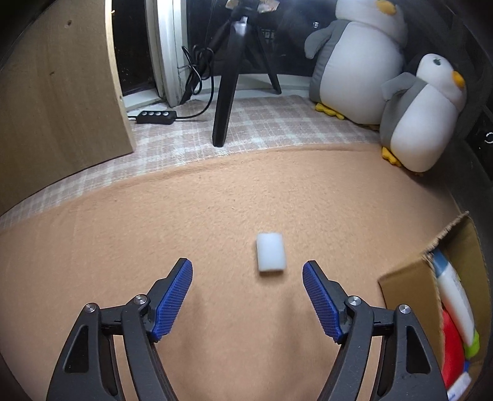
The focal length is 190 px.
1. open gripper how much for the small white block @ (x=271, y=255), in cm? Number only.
2.1
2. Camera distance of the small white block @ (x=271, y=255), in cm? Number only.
14.1
